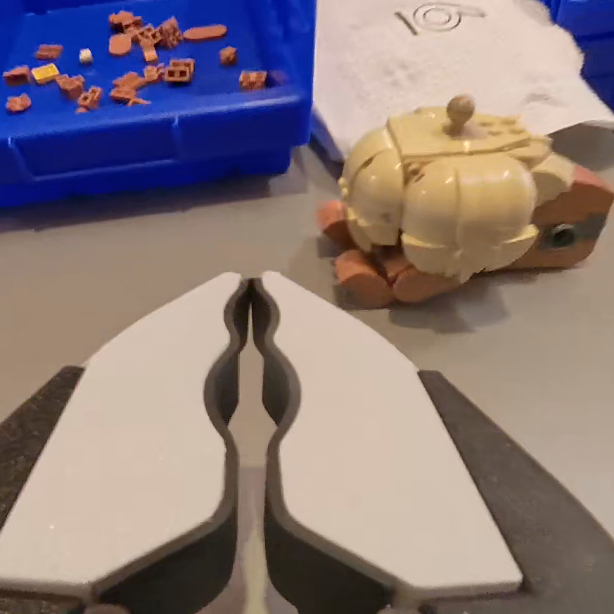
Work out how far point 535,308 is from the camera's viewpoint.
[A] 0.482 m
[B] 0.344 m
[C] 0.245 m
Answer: C
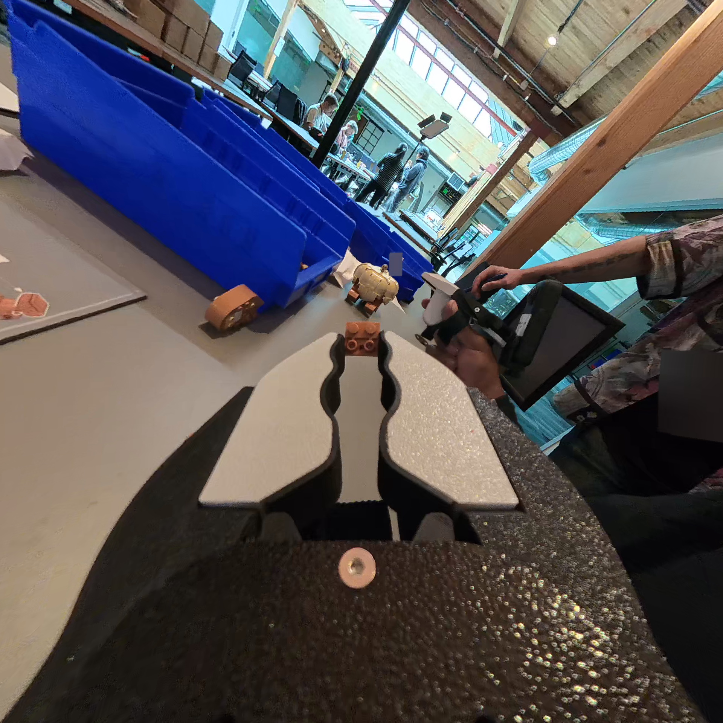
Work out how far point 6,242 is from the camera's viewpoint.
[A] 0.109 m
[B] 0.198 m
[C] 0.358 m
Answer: B
